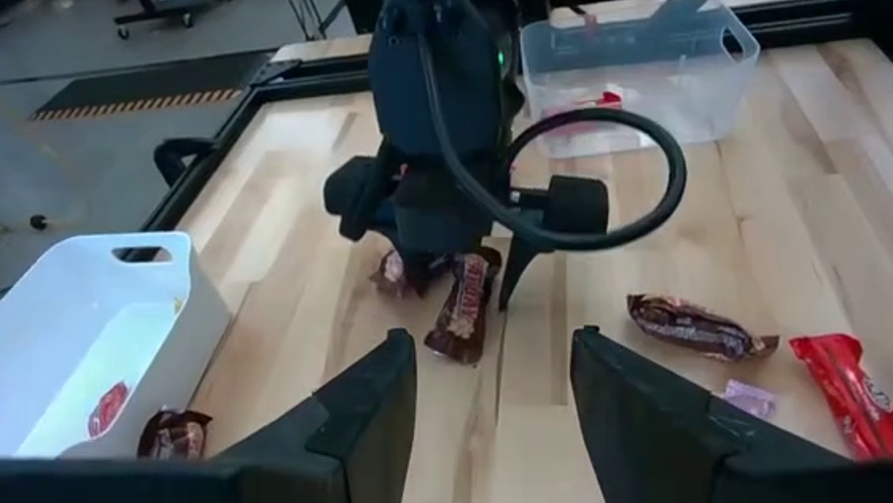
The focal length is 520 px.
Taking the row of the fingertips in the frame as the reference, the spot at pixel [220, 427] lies below it.
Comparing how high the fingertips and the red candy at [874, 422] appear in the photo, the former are higher.
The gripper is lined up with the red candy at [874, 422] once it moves 214 millimeters right and 117 millimeters down.
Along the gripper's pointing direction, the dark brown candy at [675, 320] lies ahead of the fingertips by 199 millimeters.
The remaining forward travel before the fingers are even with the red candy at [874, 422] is 129 millimeters.
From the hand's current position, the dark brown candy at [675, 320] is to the right.
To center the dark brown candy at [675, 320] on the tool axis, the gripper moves 134 millimeters right and 92 millimeters down.
